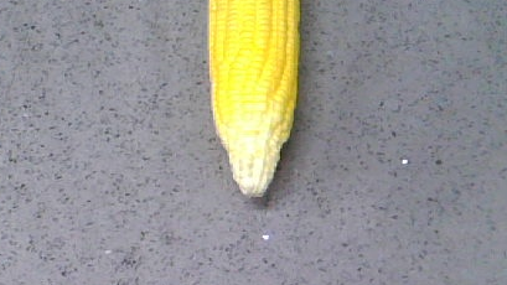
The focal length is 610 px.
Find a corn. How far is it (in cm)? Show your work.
Pixel: (255, 50)
Edges: (208, 56), (299, 56)
Apparent size = 299 - 208 = 91 px
Physical size ~ 4.6 cm
Distance = focal length * physical size / apparent size = 610 * 4.6 / 91 = 30.8 cm
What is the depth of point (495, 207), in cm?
30.5
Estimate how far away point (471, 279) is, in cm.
28.5
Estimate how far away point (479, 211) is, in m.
0.30
